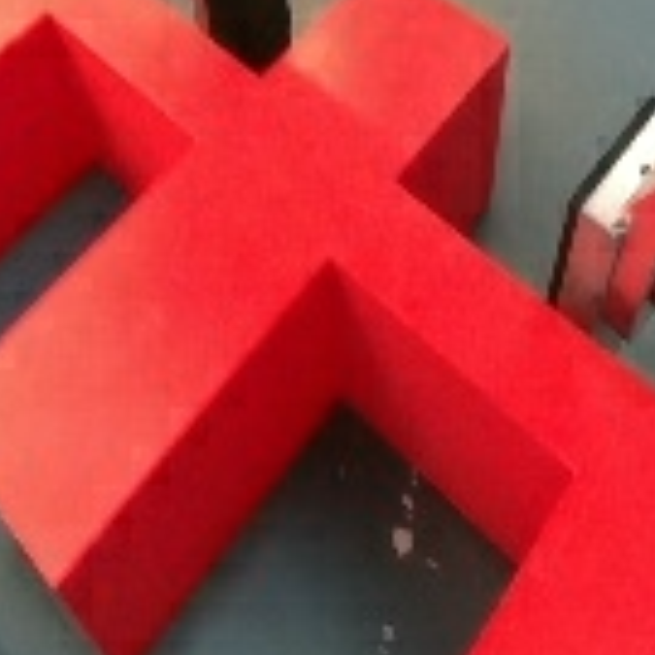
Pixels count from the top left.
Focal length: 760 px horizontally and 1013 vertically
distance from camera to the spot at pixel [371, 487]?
5.2 inches
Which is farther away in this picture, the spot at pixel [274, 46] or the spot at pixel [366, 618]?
the spot at pixel [274, 46]
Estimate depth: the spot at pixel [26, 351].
4.4 inches
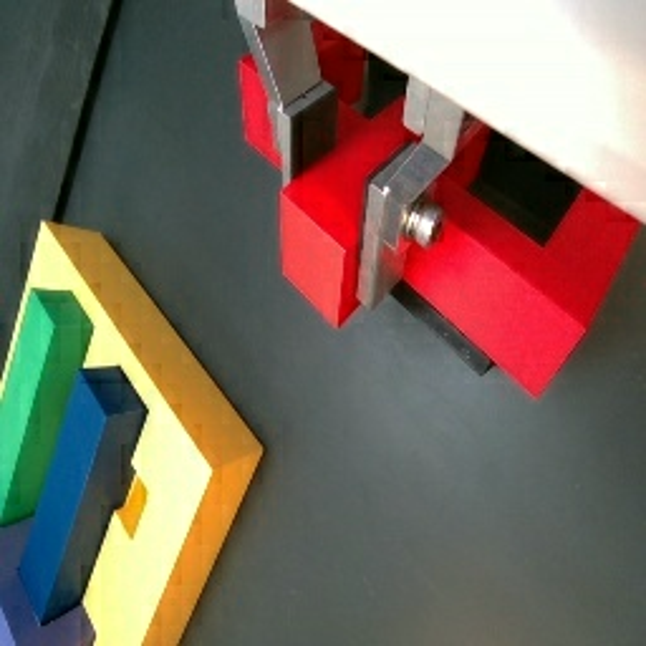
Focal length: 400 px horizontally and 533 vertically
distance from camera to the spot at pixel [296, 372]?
10.5 inches
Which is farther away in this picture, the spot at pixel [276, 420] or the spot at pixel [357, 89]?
the spot at pixel [276, 420]
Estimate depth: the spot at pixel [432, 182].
5.0 inches
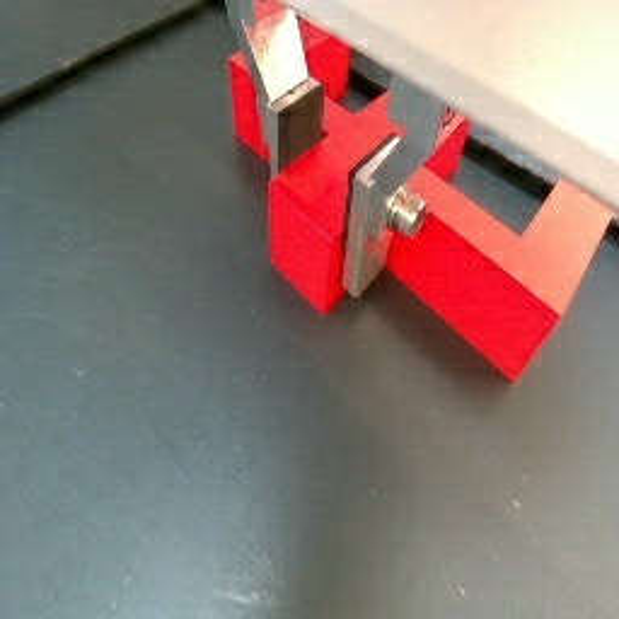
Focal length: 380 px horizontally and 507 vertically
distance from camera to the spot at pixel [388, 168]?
4.6 inches
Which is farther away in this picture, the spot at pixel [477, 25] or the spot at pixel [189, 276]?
the spot at pixel [189, 276]
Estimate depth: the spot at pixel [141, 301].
5.7 inches
